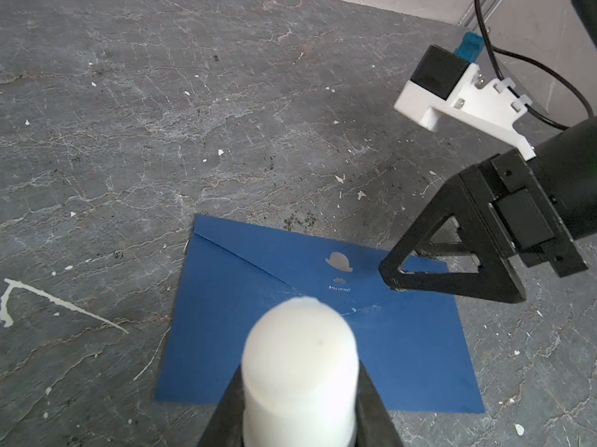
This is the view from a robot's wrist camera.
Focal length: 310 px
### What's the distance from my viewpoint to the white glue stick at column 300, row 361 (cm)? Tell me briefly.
Estimated at 6.1 cm.

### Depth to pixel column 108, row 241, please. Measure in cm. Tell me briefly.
About 20.1 cm from the camera.

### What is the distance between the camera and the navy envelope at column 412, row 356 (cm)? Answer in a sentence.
The navy envelope at column 412, row 356 sits about 23.2 cm away.

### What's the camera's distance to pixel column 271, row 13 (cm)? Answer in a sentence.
The camera is 40.5 cm from pixel column 271, row 13.

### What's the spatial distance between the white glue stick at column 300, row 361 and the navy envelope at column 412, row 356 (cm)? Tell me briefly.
About 20.1 cm, straight-line.

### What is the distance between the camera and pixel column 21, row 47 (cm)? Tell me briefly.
Estimated at 24.8 cm.

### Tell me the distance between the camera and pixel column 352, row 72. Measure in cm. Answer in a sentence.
I'd say 40.1 cm.

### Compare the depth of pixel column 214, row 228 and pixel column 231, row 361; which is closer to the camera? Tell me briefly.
Going with pixel column 231, row 361.

